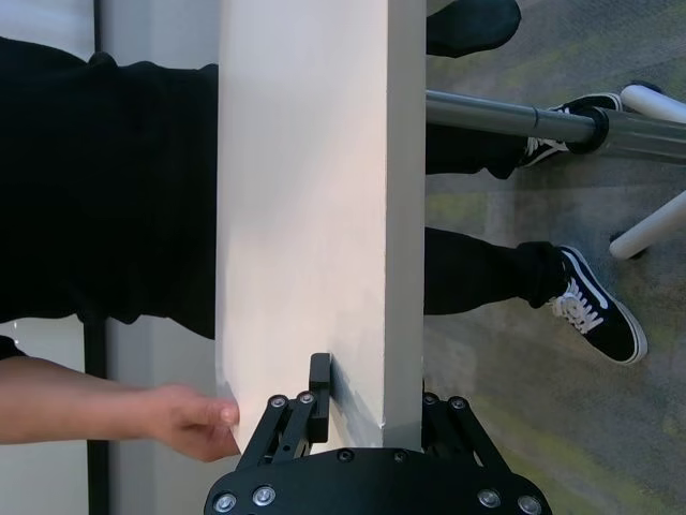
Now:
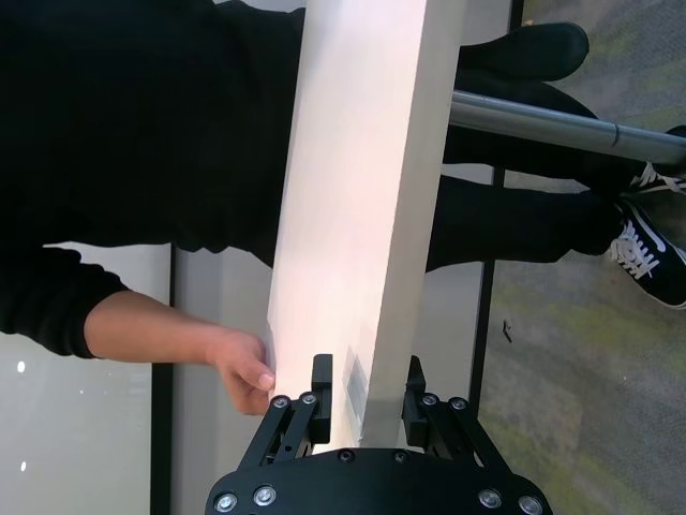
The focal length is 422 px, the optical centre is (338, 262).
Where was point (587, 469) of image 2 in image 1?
[482, 407]
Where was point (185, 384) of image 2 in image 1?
[120, 367]
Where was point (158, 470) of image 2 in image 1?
[95, 452]
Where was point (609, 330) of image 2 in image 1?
hidden
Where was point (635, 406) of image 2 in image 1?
[512, 347]
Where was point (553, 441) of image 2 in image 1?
[457, 390]
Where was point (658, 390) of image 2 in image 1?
[526, 330]
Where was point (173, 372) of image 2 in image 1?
[106, 356]
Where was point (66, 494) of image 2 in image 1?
out of view
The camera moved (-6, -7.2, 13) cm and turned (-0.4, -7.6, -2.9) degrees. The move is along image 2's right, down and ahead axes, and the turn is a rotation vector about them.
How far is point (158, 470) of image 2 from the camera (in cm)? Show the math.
Same point in image 1: (95, 452)
Lens distortion: small
Corrected for the turn = (95, 452) rotated by (0.4, 7.6, 2.9) degrees = (157, 426)
Parallax in y = 426 − 470 = -44 px
Pixels from centre = 426 − 262 = 164 px
Depth = (focal length × move down − pixels from centre × move ahead) ÷ parallax = (422 × (-7.2) − 164 × 13) ÷ (-44) = (-3038.4 − 2132) ÷ (-44) = -5170.4 ÷ (-44) = 117.5 cm
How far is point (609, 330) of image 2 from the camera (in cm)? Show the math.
Same point in image 1: hidden, so can't triangulate
Depth by eye ≈ 99.0 cm
